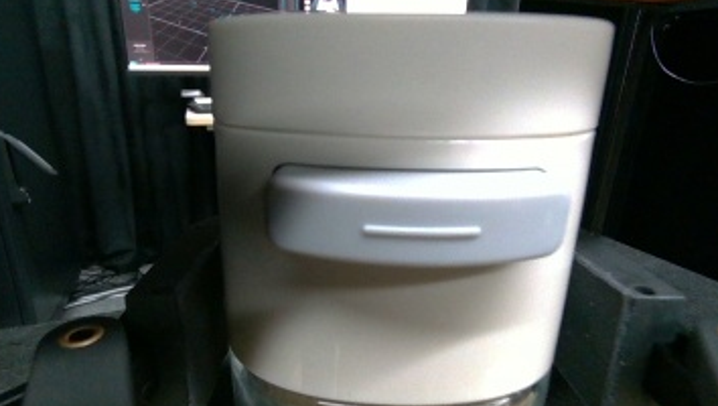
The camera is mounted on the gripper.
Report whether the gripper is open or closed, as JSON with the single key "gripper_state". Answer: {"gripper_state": "open"}
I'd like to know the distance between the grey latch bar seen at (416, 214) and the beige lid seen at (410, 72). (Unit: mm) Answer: 16 mm.
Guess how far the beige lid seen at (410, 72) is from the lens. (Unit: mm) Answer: 52 mm.
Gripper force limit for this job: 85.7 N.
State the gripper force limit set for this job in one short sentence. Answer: The gripper force limit is 85.7 N.
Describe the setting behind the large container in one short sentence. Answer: It is a dim indoor area with dark curtains and a lit screen.
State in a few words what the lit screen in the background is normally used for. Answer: Displaying computer images
